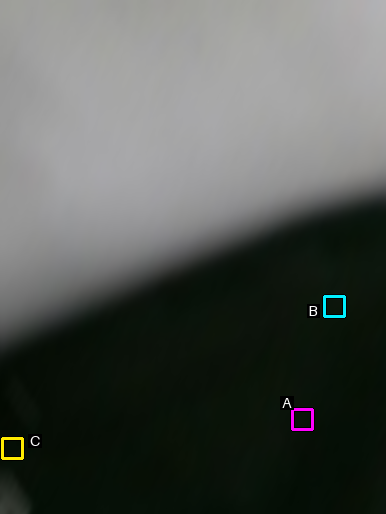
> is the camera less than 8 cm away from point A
no
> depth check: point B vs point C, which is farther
point B
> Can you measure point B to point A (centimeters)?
~2.8 cm
